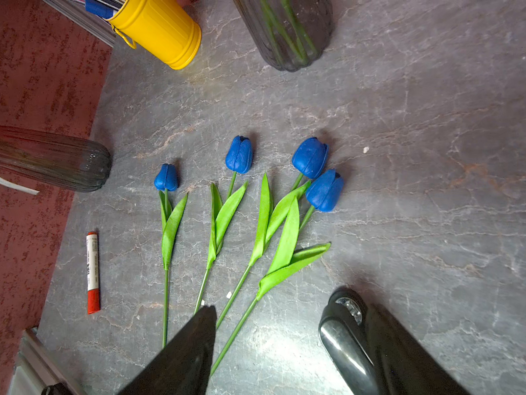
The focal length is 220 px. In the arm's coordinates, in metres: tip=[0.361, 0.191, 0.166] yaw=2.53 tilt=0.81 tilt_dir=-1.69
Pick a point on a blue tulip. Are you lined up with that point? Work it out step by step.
Blue tulip: pixel (238, 159)
Spot straight below the gripper: (356, 279)
Offset right in the image: about -0.133 m
Offset up in the image: about 0.133 m
Image right, in the arm's axes = (cos(yaw), sin(yaw)) = (cos(2.53), sin(2.53)) = (-0.819, 0.574)
Image up, in the arm's axes = (-sin(yaw), cos(yaw)) = (-0.574, -0.819)
Move = offset right * image right + offset up * image up = -0.133 * (-0.819, 0.574) + 0.133 * (-0.574, -0.819) = (0.033, -0.185) m
Target = tip + move = (0.361, 0.191) + (0.033, -0.185) = (0.394, 0.006) m
Length of the move = sqrt(0.033^2 + (-0.185)^2) = 0.188 m
Lined up (within 0.02 m)? 0.188 >= 0.02, so no
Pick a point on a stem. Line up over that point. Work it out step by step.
Stem: pixel (245, 316)
Spot straight below the gripper: (356, 279)
Offset right in the image: about -0.134 m
Offset up in the image: about -0.046 m
Image right, in the arm's axes = (cos(yaw), sin(yaw)) = (cos(2.53), sin(2.53)) = (-0.819, 0.574)
Image up, in the arm's axes = (-sin(yaw), cos(yaw)) = (-0.574, -0.819)
Move = offset right * image right + offset up * image up = -0.134 * (-0.819, 0.574) + (-0.046) * (-0.574, -0.819) = (0.136, -0.039) m
Target = tip + move = (0.361, 0.191) + (0.136, -0.039) = (0.497, 0.152) m
Length of the move = sqrt(0.136^2 + (-0.039)^2) = 0.141 m
Lined up already (within 0.02 m)? 0.141 >= 0.02, so no
